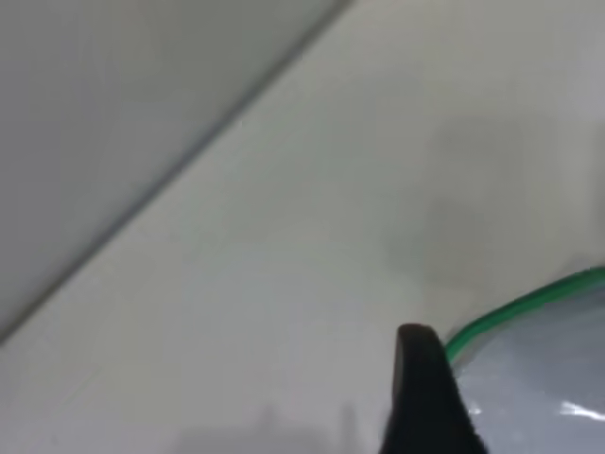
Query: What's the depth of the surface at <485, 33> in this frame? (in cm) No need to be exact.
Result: 46 cm
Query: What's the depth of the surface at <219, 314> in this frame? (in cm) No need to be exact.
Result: 38 cm
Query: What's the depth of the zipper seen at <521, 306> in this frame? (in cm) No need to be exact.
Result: 39 cm
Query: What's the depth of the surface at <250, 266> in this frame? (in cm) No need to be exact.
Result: 40 cm
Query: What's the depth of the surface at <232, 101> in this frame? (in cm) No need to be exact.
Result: 41 cm
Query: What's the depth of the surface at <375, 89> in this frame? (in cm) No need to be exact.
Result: 44 cm
